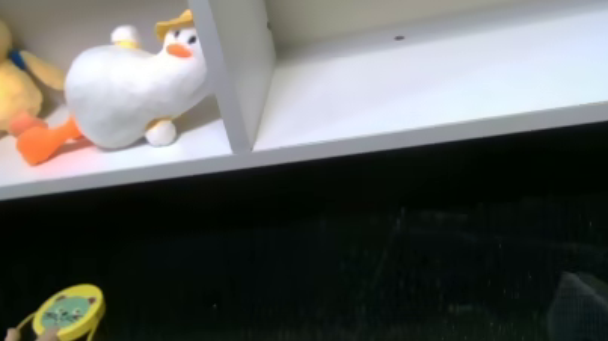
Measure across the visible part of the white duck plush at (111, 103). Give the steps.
True size ≈ 7.5 cm
Edge pixels: (97, 47), (122, 147)
Size in pixels = √((122 − 97)² + (147 − 47)²) = 103 px
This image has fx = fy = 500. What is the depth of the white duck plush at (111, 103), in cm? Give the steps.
Depth = focal length × true size / size in pixels = 500 × 7.5 / 103 = 36.4 cm
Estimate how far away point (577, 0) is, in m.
0.408
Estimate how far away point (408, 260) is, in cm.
32.3
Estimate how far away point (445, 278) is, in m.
0.302
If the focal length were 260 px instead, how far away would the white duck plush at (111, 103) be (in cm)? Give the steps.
Depth = focal length × true size / size in pixels = 260 × 7.5 / 103 = 18.9 cm
